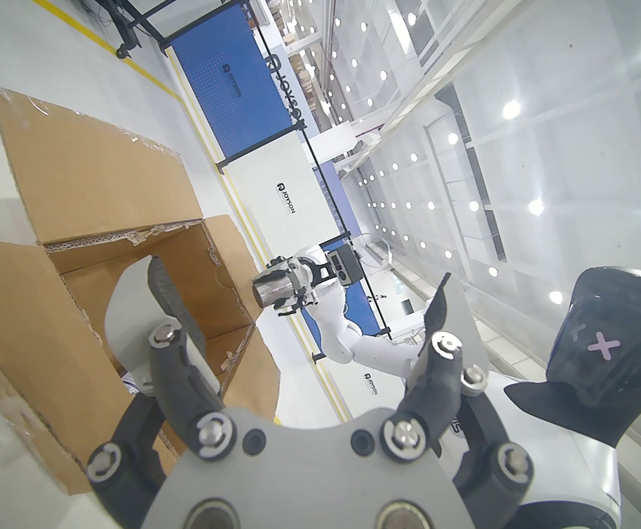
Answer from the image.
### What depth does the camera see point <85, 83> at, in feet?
The depth is 4.4 feet.

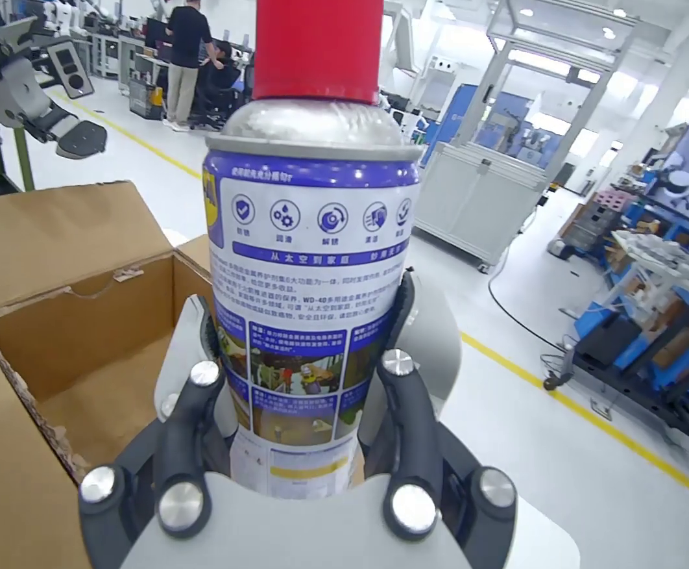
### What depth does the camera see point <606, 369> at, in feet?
The depth is 6.0 feet.

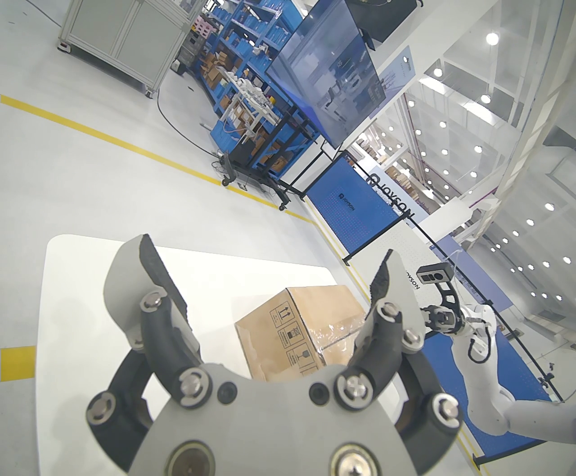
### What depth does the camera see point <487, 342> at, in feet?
The depth is 1.4 feet.

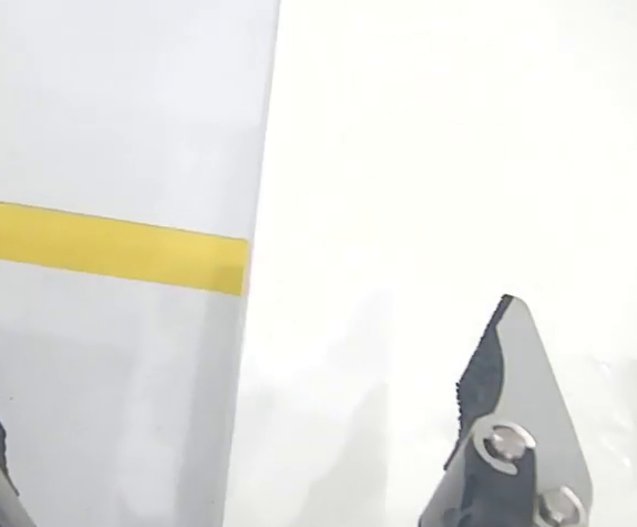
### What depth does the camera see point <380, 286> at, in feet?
The depth is 0.7 feet.

